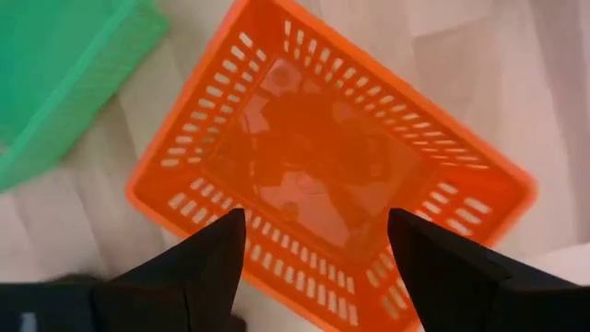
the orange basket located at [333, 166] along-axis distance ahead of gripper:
7.8cm
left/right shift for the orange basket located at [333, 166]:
right: 1.5cm
